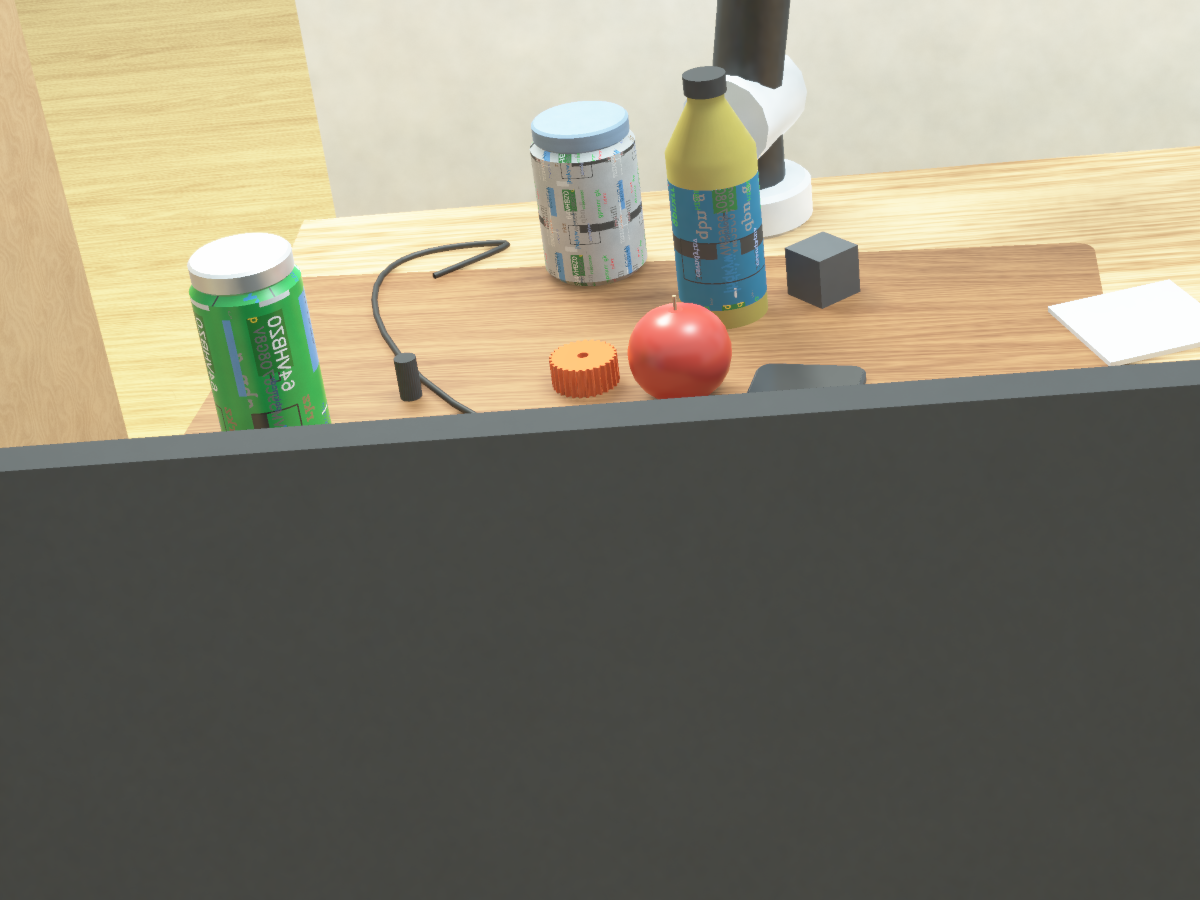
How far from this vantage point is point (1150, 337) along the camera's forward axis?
4.408ft

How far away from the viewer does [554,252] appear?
1514mm

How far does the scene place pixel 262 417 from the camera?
1.288 metres

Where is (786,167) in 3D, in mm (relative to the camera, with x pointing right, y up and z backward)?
(149, 225, -1592)

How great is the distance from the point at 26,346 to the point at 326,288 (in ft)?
0.819

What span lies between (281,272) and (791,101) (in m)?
0.477

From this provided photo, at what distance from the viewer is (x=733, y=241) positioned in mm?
1400

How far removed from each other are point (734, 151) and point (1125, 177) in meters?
0.391

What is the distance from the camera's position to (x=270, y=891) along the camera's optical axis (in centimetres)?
91.4

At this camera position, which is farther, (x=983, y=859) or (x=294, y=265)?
(x=294, y=265)

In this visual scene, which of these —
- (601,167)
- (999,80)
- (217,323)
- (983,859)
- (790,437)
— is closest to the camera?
(790,437)

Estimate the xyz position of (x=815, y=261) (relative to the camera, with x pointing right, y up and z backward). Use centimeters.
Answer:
(15.4, 13.5, -142.8)

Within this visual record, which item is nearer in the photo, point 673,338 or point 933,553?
point 933,553

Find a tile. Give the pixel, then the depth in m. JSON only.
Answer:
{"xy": [1134, 322], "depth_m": 1.365}

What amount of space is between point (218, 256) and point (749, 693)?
1.870 ft

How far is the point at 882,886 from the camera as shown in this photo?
2.937 feet

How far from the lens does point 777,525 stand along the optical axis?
31.59 inches

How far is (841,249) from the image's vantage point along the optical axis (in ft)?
4.720
